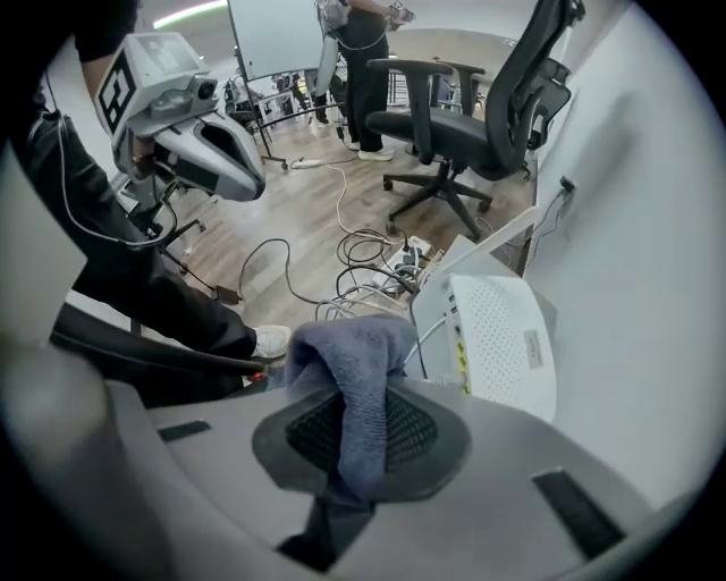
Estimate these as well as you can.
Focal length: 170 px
### Could you estimate how far the surface at 280,330 is from the camera? Measure in cm.
Roughly 52.8 cm

### Which has more distance from the camera: the surface at 491,393 or the surface at 372,162?
The surface at 372,162

### what is distance of the white router at 501,342 to the camera
Measure in cm.
Roughly 13.9 cm

### I'd like the distance from the camera to the surface at 491,262. Measure in cm.
Roughly 22.7 cm

### how much behind the surface at 458,306 is the surface at 285,176
Measure in cm.
Roughly 96.8 cm

